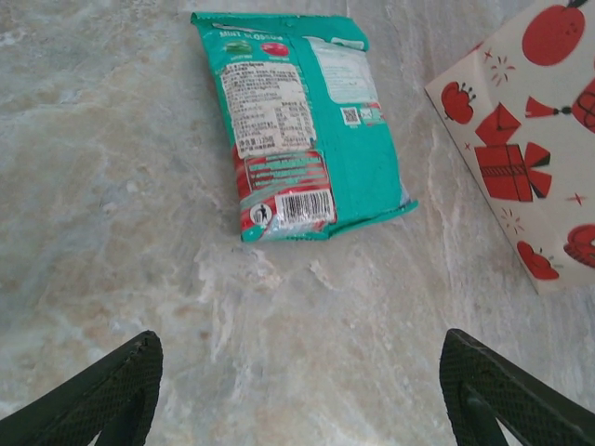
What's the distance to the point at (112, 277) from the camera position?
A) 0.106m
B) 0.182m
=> B
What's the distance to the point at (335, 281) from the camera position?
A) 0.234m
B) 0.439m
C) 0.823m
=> A
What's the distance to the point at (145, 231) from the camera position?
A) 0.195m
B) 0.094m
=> A
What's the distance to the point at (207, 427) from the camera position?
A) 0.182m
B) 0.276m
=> A
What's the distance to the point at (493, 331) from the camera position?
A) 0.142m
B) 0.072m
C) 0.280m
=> C
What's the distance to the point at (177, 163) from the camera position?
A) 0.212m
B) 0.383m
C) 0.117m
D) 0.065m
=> A
